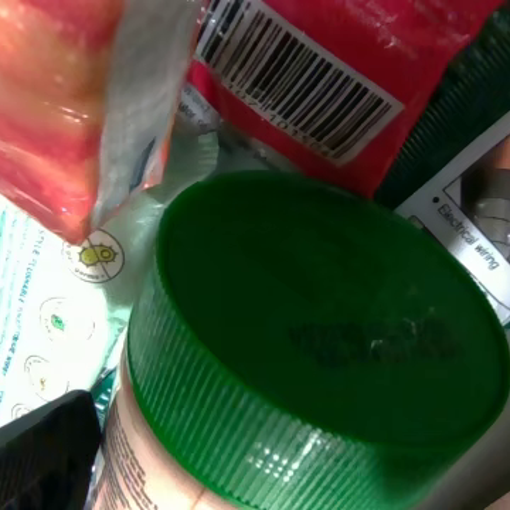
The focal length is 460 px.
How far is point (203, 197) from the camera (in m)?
0.079
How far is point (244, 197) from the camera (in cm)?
8.3
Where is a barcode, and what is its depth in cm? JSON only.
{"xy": [322, 104], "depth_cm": 8.4}
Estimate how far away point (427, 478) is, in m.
0.065
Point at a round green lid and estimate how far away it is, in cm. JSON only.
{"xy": [319, 359], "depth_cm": 6.4}
